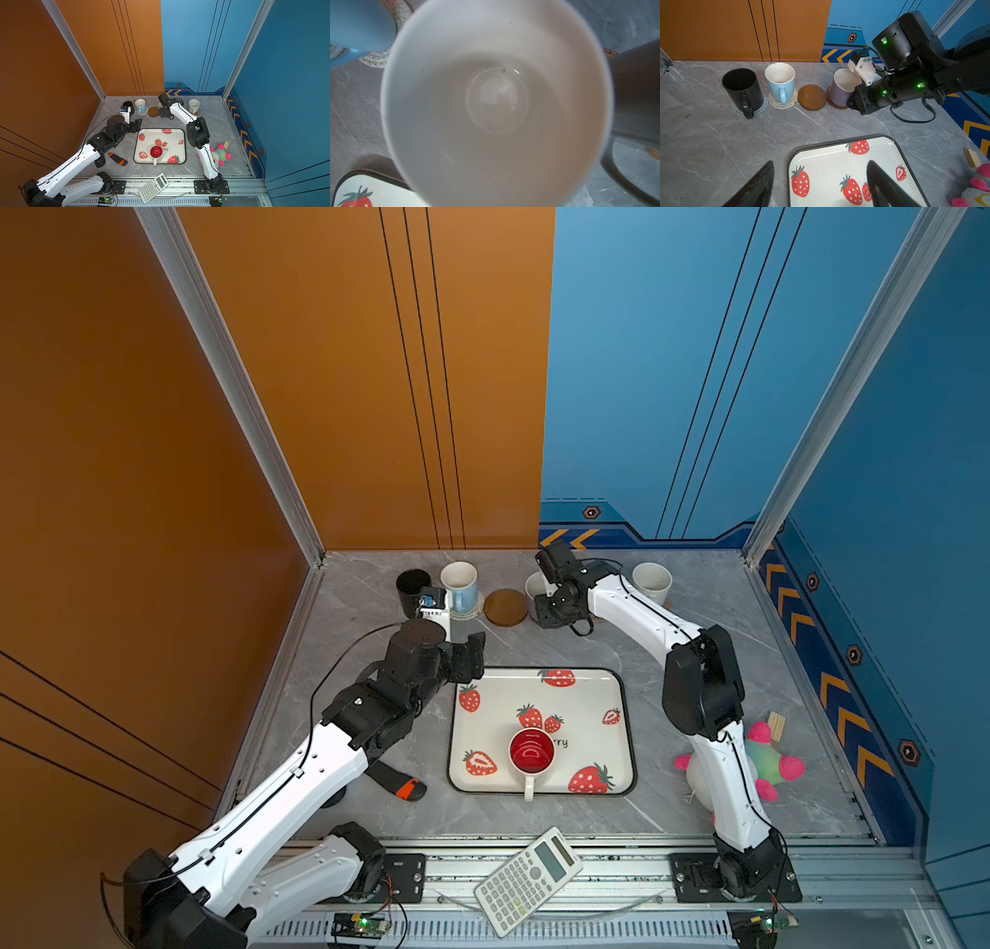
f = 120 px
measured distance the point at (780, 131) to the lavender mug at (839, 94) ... 8.2 inches
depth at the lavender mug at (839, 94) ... 13.9 inches
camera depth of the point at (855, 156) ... 13.8 inches
